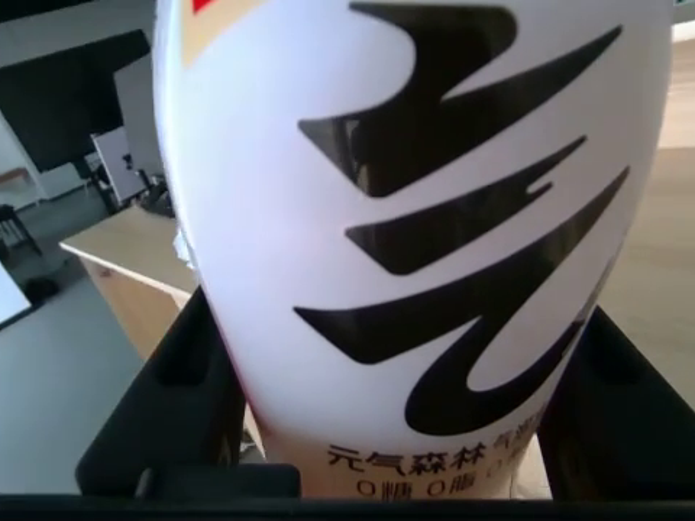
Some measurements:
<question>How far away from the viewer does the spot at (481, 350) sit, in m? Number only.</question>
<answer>0.067</answer>
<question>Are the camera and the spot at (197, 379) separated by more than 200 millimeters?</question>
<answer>no</answer>
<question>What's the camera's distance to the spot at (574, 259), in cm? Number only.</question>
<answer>6.3</answer>
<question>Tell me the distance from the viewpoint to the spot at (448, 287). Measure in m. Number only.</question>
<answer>0.060</answer>
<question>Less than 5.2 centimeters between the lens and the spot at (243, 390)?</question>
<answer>no</answer>
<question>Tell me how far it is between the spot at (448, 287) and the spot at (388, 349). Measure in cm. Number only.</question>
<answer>1.2</answer>
